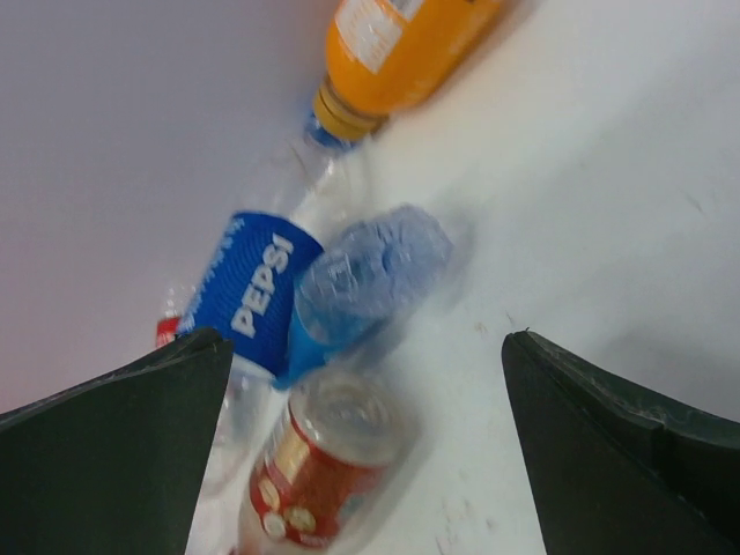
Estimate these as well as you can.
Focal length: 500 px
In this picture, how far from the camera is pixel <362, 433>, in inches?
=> Around 8.5 inches.
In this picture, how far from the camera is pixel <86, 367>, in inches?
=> Around 18.9 inches.
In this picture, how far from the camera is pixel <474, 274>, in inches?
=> Around 9.0 inches.
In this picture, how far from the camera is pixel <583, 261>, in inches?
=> Around 7.4 inches.
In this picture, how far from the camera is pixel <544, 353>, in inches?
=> Around 4.7 inches.
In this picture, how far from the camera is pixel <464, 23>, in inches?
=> Around 8.8 inches.
